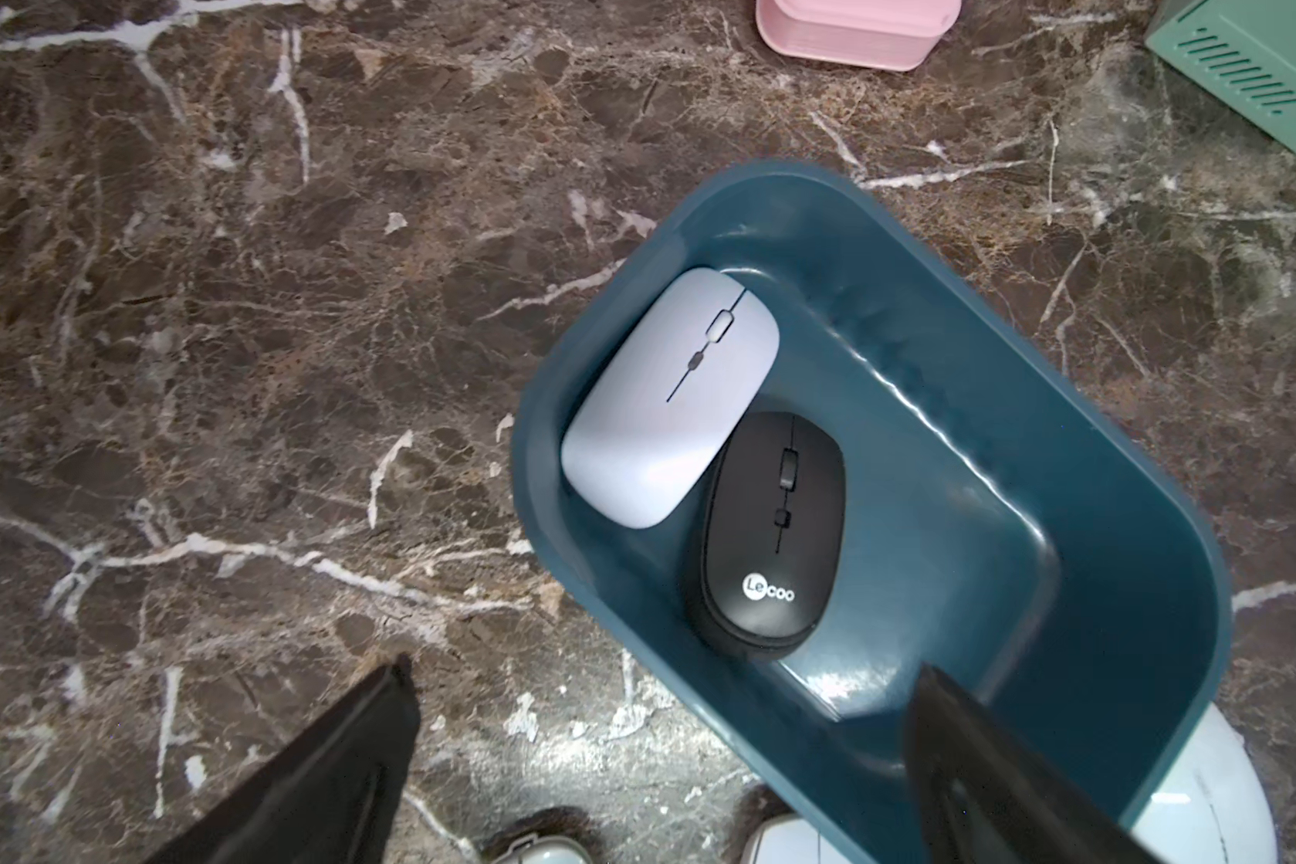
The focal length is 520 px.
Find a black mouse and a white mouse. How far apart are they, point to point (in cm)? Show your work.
Black mouse: at (758, 585), depth ≈ 20.3 cm
White mouse: at (675, 389), depth ≈ 21.3 cm
Offset across the image ≈ 7.9 cm
Depth offset = 21.3 − 20.3 = 1.0 cm
Total distance = √(offset across the image² + depth offset²) = √(7.9² + 1.0²) = 8.0 cm
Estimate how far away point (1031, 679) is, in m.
0.23
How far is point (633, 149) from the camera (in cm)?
24.7
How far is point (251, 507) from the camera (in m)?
0.22
